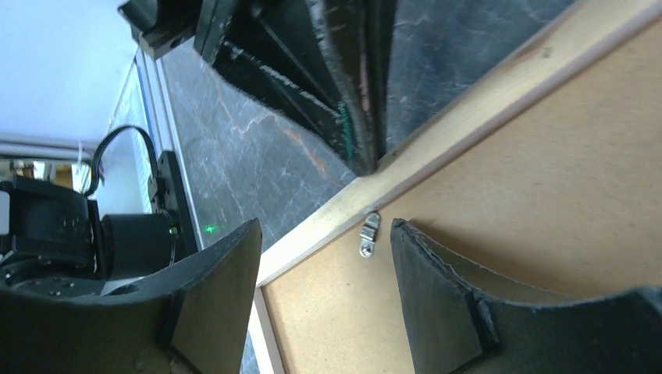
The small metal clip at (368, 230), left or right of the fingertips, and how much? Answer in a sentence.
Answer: The left-right offset of the small metal clip at (368, 230) with respect to the end effector is 0.021 m to the right.
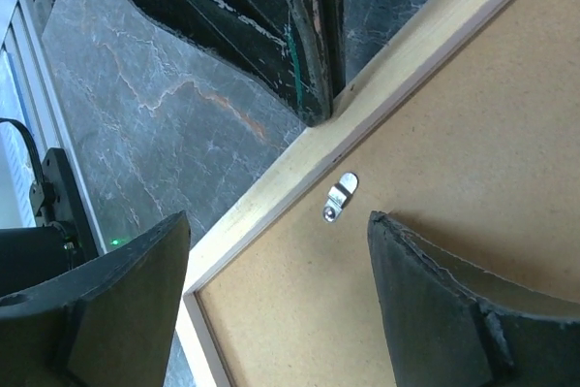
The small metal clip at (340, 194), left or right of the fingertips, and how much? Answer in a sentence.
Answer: The left-right offset of the small metal clip at (340, 194) with respect to the end effector is 0.024 m to the right.
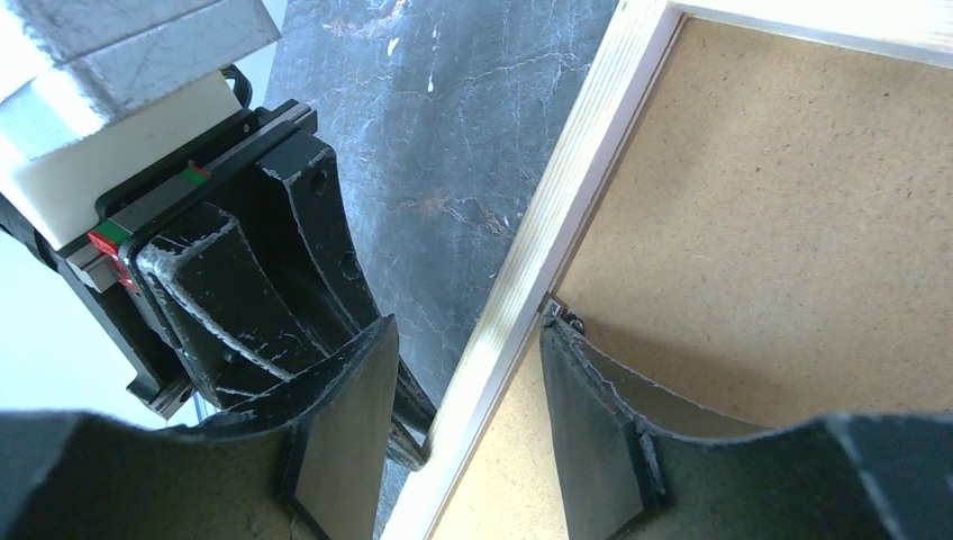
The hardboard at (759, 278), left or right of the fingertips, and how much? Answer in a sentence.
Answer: The left-right offset of the hardboard at (759, 278) with respect to the end effector is 0.072 m to the right.
